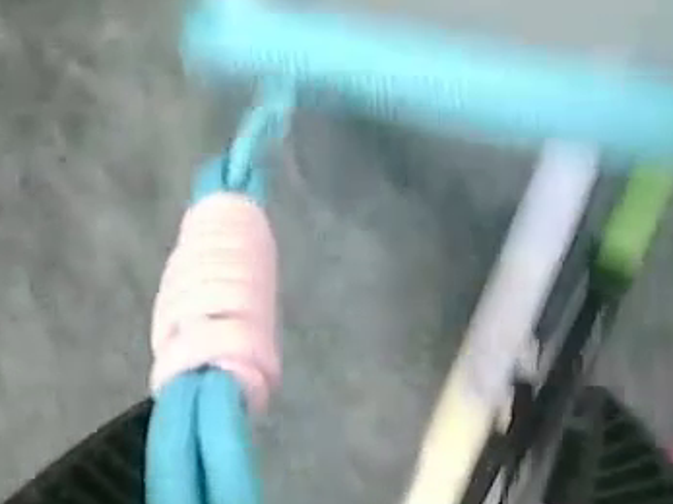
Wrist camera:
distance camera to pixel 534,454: 19.6cm
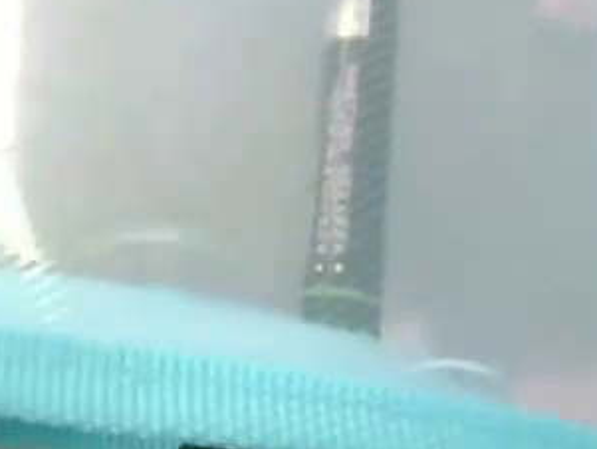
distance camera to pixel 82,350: 11.7cm
